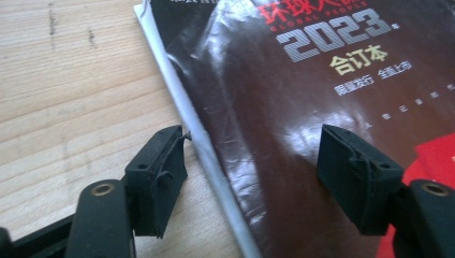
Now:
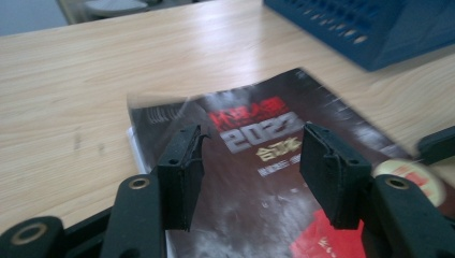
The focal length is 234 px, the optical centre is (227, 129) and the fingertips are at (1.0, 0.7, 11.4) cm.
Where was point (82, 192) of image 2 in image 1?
[66, 97]
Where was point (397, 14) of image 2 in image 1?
out of view
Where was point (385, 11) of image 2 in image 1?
out of view
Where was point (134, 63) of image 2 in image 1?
out of view
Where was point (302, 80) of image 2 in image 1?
out of view
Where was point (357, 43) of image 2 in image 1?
out of view
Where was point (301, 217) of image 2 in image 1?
[397, 151]
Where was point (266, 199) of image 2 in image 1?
[347, 126]
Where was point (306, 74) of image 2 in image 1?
out of view
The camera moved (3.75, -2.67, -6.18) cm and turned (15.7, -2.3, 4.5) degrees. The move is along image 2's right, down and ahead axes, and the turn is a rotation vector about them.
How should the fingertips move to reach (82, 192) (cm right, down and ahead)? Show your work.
Same point in image 1: (66, 97)
Lens distortion: small, but there's too little parallax to triangulate reliably
Depth ≈ 18.3 cm
Right of the camera ≈ -11.5 cm
Down from the camera ≈ 5.0 cm
From the fingertips = (right, down, depth) - fingertips = (-11.5, 5.0, 18.3) - (1.0, 0.7, 11.4) = (-12.5, 4.3, 6.9) cm
If I closed now, would that point be between the fingertips? no
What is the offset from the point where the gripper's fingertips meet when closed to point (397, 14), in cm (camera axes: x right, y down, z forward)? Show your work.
Same point in image 1: out of view, so can't triangulate
Depth ≈ 24.9 cm
Right of the camera ≈ 18.3 cm
Down from the camera ≈ -12.3 cm
From the fingertips = (right, down, depth) - fingertips = (18.3, -12.3, 24.9) - (1.0, 0.7, 11.4) = (17.3, -13.0, 13.5) cm
If I closed now, would that point be between the fingertips? no
